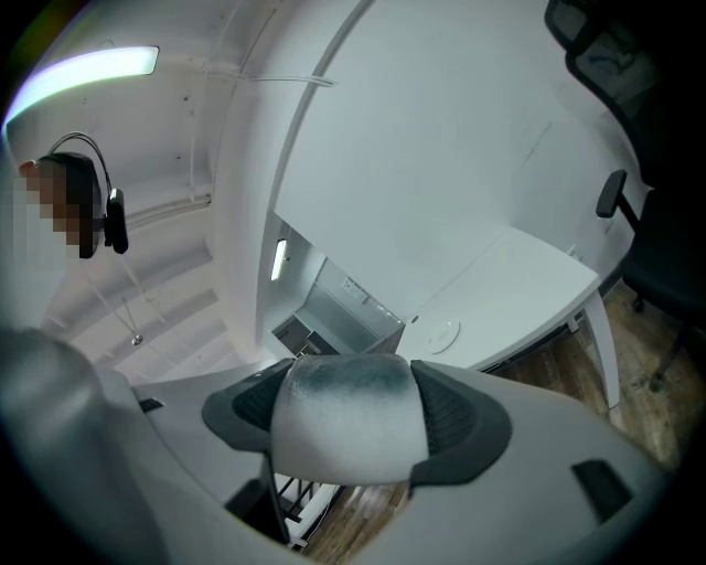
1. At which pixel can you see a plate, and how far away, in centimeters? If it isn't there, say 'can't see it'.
444,334, 57.3 centimetres
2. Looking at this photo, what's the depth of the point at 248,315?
261.6 centimetres
